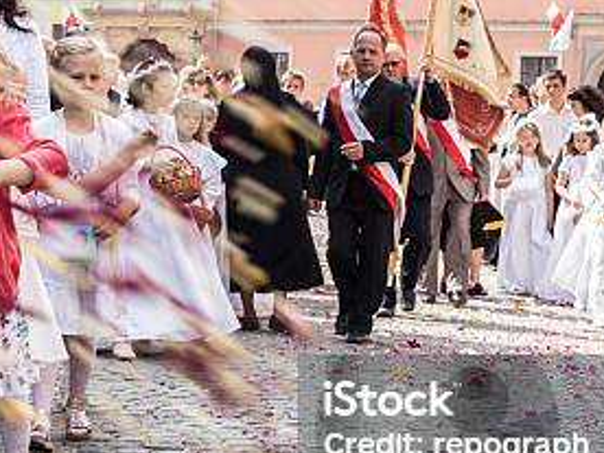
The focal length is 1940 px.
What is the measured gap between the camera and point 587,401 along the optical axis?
35.4 ft

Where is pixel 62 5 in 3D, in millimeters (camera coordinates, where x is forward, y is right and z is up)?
(43115, -5338, 4931)

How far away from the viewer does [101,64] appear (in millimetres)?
8058

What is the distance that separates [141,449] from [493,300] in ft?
33.5

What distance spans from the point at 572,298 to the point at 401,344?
547 centimetres

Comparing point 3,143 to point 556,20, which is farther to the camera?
point 556,20

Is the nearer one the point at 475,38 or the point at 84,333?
the point at 84,333

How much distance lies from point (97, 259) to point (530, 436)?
223 centimetres

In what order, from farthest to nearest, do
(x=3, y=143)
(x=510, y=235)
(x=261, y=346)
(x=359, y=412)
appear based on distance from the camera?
(x=510, y=235) > (x=261, y=346) > (x=359, y=412) > (x=3, y=143)

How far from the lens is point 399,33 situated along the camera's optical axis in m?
17.0

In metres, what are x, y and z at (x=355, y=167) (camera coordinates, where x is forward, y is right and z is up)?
(14.05, 0.38, 0.43)

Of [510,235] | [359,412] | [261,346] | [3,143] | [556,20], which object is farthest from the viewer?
[556,20]

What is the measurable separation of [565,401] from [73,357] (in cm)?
335

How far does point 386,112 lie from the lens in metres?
14.1

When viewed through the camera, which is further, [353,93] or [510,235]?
[510,235]

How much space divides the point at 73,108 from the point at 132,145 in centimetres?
30

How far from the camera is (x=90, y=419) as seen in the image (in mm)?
9210

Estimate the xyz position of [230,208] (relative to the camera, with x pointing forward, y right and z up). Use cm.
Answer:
(1490, -55, 13)

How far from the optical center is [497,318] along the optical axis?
1611 cm

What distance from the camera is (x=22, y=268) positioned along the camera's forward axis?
7014 millimetres

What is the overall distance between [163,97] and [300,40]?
40.4m

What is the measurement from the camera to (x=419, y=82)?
15.9 metres

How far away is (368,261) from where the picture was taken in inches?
544
